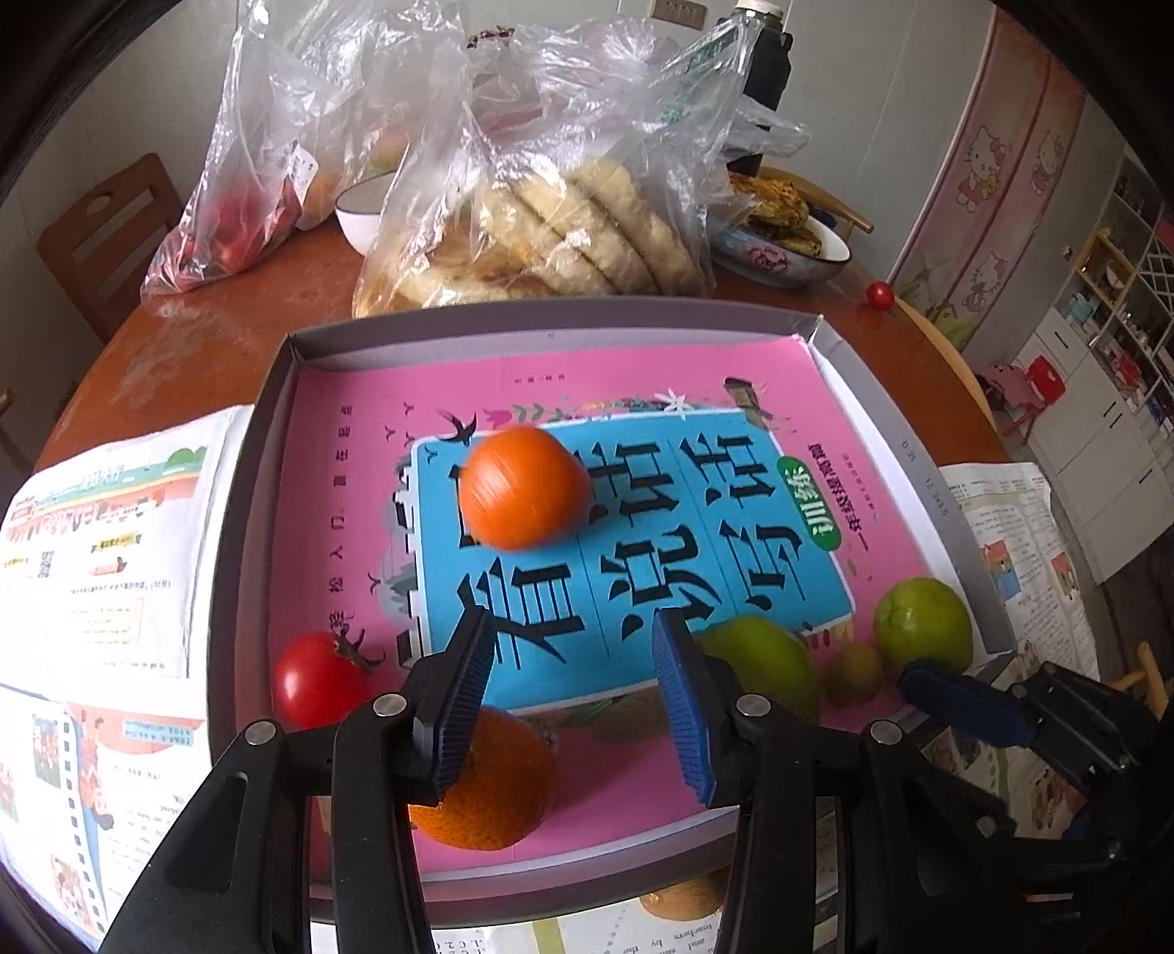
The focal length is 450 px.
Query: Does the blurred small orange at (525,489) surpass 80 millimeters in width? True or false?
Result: False
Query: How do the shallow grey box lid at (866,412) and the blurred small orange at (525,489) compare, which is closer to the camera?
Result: blurred small orange
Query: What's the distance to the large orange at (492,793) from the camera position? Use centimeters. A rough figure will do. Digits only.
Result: 9
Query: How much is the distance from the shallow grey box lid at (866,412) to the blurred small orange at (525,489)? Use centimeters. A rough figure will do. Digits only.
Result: 20
